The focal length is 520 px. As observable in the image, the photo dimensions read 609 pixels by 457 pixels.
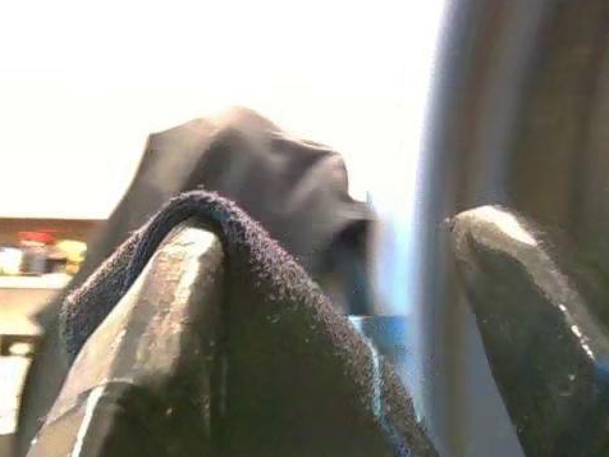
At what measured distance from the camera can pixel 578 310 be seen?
6.6cm

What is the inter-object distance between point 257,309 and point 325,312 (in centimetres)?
1.6

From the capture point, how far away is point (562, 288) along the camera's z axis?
0.069 metres

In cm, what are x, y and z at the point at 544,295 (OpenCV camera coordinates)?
(3.3, 0.9, 7.1)

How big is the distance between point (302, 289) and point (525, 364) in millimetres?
42

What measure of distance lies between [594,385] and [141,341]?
0.054 meters

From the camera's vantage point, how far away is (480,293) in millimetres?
89

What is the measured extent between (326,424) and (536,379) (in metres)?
0.043

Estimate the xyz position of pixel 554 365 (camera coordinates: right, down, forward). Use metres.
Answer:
(0.033, 0.018, 0.069)

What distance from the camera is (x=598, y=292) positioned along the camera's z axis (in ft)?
0.223

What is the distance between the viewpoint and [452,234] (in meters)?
0.102

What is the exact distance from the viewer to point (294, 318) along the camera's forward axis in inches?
3.88

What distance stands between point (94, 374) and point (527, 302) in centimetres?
5.8

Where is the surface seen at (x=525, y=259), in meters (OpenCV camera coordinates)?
(0.033, 0.005, 0.076)

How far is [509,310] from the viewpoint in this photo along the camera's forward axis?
0.079m

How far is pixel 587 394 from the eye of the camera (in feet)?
0.208

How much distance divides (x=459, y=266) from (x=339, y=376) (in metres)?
0.032

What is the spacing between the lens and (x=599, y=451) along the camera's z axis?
0.209 feet
